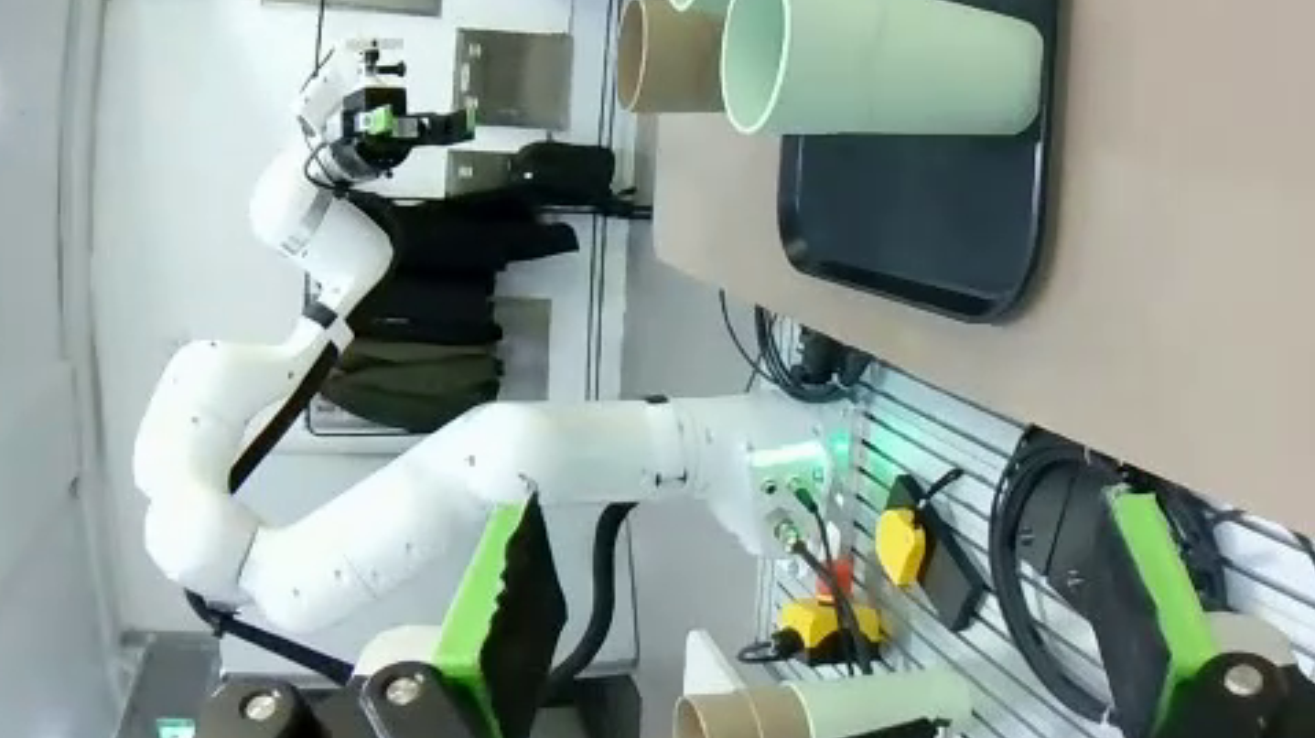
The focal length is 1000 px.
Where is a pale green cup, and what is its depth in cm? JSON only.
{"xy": [827, 50], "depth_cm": 45.3}
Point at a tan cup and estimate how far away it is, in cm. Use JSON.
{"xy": [668, 50], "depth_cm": 68.1}
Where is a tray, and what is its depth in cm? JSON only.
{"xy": [918, 220], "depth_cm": 64.0}
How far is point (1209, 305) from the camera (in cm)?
41.1
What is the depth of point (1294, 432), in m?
0.364
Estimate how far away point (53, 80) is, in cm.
297.7
